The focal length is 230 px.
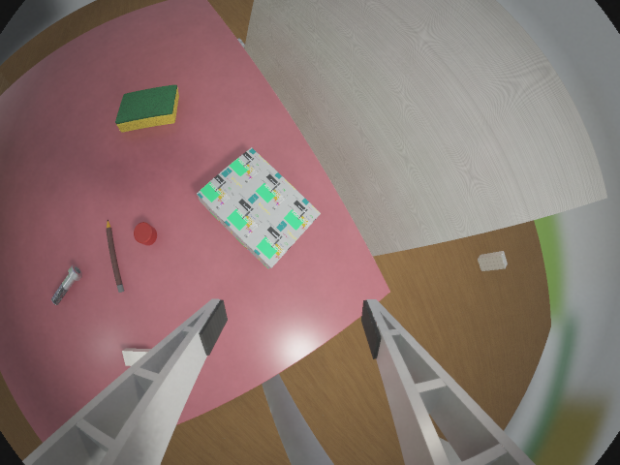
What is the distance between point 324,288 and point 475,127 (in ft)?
1.24

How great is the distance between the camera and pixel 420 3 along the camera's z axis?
22.1 cm

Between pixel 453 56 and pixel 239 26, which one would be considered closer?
pixel 453 56

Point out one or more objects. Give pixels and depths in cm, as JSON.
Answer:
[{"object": "pen", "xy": [113, 258], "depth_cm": 23.9}, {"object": "block", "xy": [133, 355], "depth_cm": 21.7}, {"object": "cylinder", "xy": [144, 233], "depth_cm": 24.8}, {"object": "box", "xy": [258, 206], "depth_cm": 29.8}, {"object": "bolt", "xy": [67, 284], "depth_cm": 19.3}, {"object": "sponge", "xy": [147, 108], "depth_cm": 26.8}]

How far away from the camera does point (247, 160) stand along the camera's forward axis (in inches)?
12.00

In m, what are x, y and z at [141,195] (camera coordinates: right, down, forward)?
(-0.252, -0.056, 0.276)

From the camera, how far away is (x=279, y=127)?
371 mm

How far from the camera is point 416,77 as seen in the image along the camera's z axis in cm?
33.4

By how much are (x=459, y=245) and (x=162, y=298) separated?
211.7cm

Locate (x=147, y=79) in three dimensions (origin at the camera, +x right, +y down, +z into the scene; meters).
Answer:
(-0.324, -0.305, 0.303)

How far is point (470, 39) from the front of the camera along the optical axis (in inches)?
8.05

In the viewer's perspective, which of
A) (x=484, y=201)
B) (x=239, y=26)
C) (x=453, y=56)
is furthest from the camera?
(x=239, y=26)

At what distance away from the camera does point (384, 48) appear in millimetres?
346

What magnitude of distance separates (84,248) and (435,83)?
25.52 inches

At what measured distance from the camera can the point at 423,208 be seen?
487 mm

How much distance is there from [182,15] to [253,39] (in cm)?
40.0

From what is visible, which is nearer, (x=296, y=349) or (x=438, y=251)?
(x=296, y=349)

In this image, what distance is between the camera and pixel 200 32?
1.180 ft
